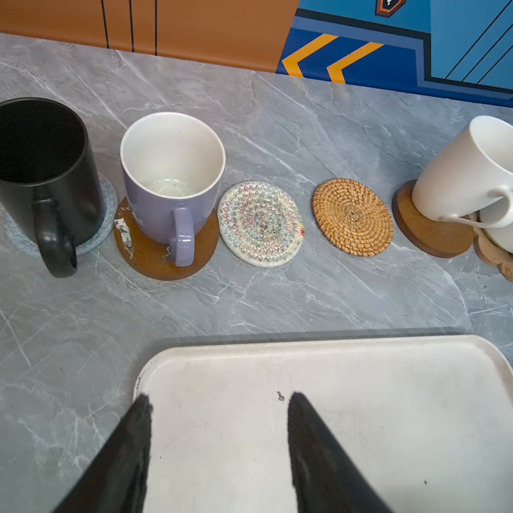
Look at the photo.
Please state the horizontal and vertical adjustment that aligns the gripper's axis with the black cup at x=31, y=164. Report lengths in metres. left: 0.175 metres; up: 0.021 metres
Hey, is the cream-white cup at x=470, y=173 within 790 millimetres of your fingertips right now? yes
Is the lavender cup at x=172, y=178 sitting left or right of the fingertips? left
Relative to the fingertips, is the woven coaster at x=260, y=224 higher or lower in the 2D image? higher
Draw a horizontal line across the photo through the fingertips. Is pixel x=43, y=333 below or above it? above
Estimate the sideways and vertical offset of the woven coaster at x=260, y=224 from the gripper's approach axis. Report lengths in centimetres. right: 4.8 centimetres; down: 5.1 centimetres
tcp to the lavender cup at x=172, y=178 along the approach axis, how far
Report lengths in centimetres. approximately 26.0 centimetres
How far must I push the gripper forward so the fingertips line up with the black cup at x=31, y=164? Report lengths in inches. approximately 8.8 inches
